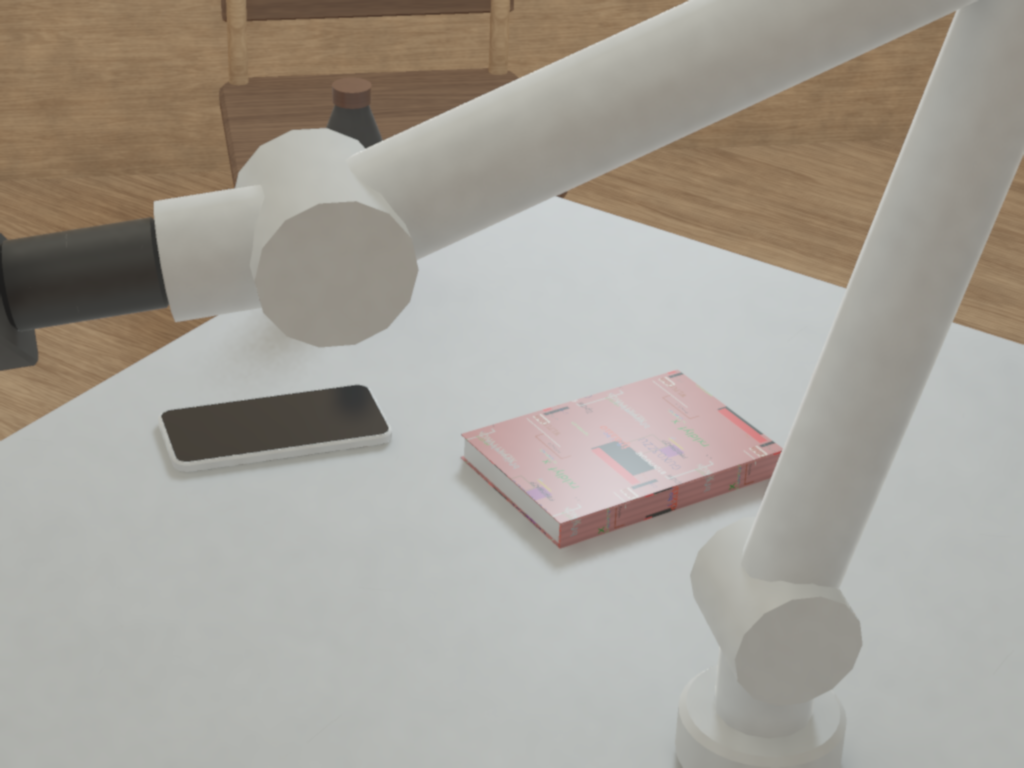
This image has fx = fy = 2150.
Now find how far point x=253, y=95 is from point x=649, y=416. Give it in metres. Roughly is fine. Digits only.
=> 1.7
Measure how far point x=751, y=600 and the phone at x=273, y=428 are from each other. Give it in metres. Roughly is fine. Digits only.
=> 0.5
In this picture, how far from the camera is point x=751, y=600? Give it in metres. Roughly is fine. Digits only.
=> 1.1
